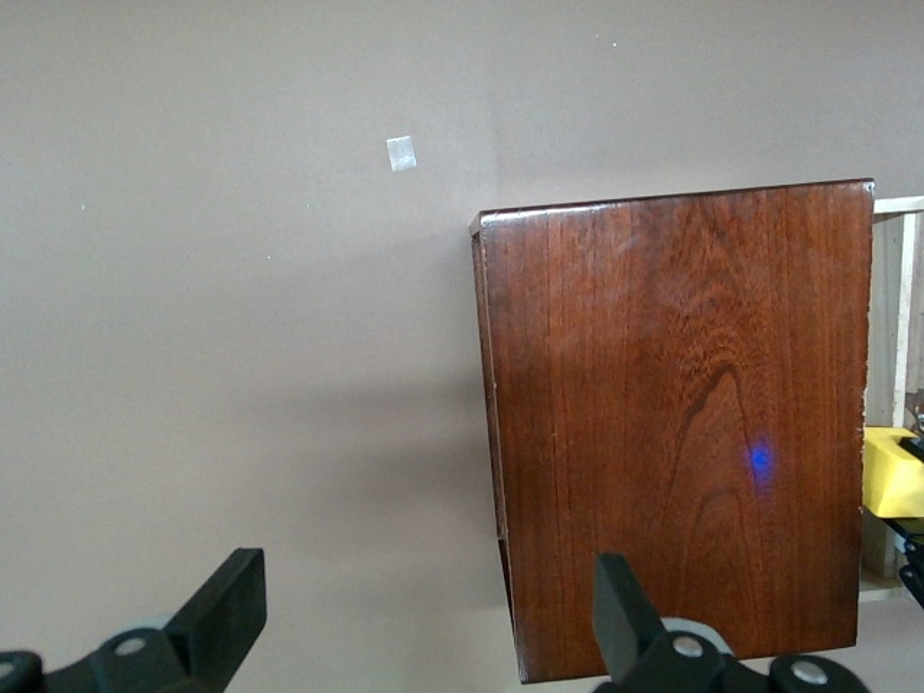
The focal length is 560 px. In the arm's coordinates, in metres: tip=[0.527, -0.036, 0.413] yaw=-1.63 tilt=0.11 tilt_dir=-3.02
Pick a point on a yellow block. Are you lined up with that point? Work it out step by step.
Yellow block: at (892, 472)
Where the gripper would land: (448, 333)
Error right in the image ≈ 0.312 m
Error up in the image ≈ -0.070 m
Image right, in the arm's axes = (cos(yaw), sin(yaw)) = (cos(-1.63), sin(-1.63)) = (-0.059, -0.998)
Image up, in the arm's axes = (-sin(yaw), cos(yaw)) = (0.998, -0.059)
Move = error right × image right + error up × image up = 0.312 × (-0.059, -0.998) + (-0.070) × (0.998, -0.059) = (-0.088, -0.307) m
Goal = tip + move = (0.527, -0.036) + (-0.088, -0.307) = (0.439, -0.343) m
Length of the move = √((-0.088)² + (-0.307)²) = 0.319 m
Lined up (within 0.02 m)? 0.319 ≥ 0.02, so no
